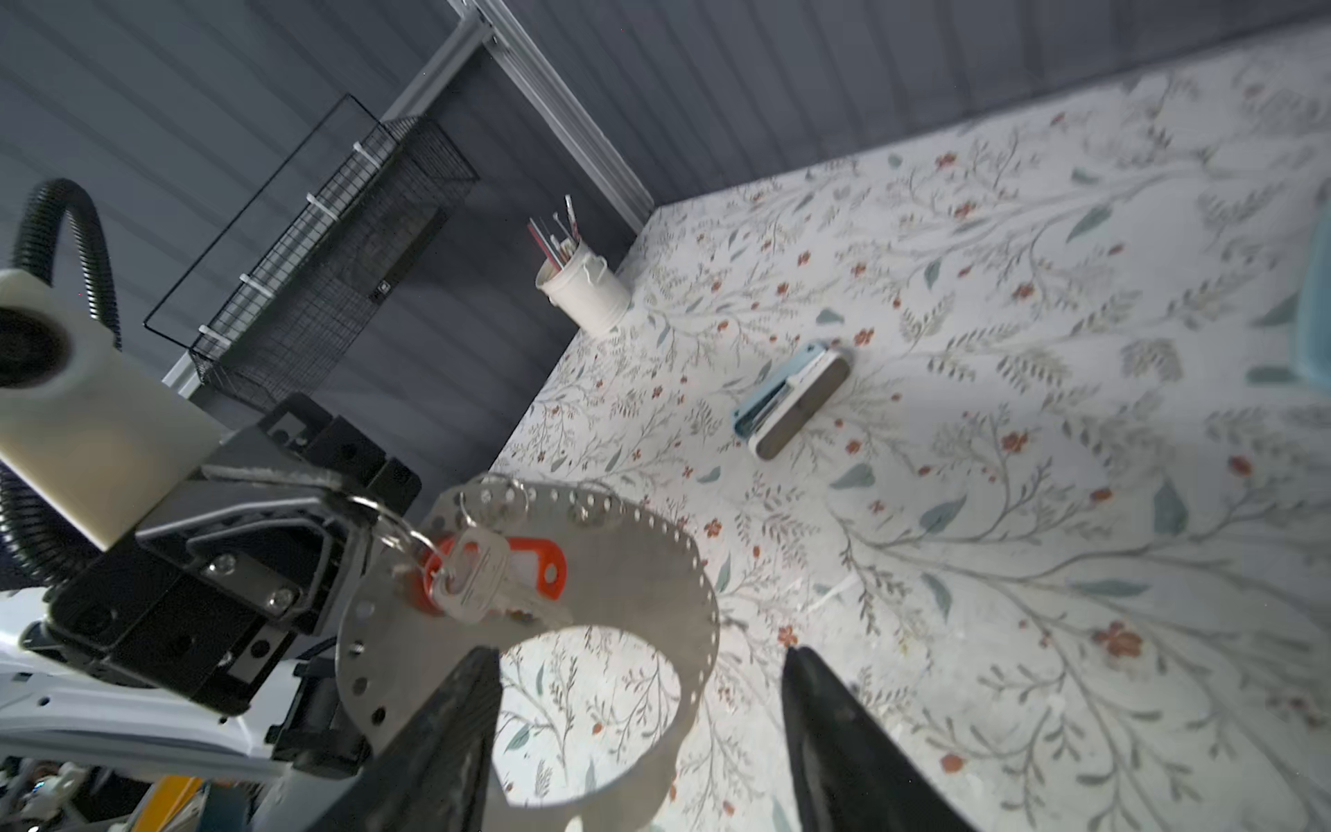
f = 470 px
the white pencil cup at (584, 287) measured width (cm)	11.1
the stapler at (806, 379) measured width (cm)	4.8
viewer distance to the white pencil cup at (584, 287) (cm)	67.8
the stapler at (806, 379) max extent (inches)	4.0
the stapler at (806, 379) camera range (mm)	380
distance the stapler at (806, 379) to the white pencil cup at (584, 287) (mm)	394
